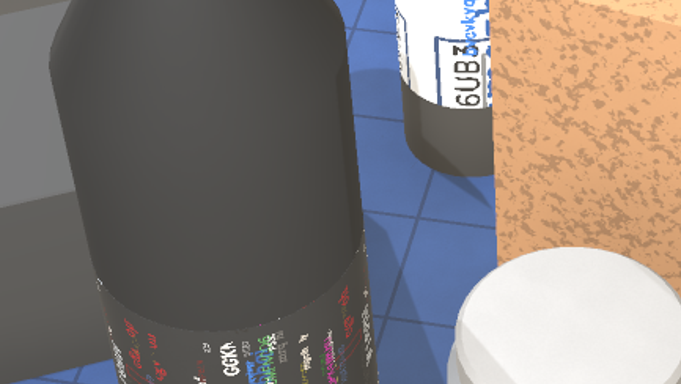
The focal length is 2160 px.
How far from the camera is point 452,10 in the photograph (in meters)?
0.86

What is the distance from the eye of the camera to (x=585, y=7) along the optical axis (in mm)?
660

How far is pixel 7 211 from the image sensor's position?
0.80m

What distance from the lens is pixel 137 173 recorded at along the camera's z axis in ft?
2.03

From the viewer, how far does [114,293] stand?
673 millimetres

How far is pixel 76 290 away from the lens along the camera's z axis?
831 mm

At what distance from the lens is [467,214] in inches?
35.65

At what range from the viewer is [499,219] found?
74.5cm
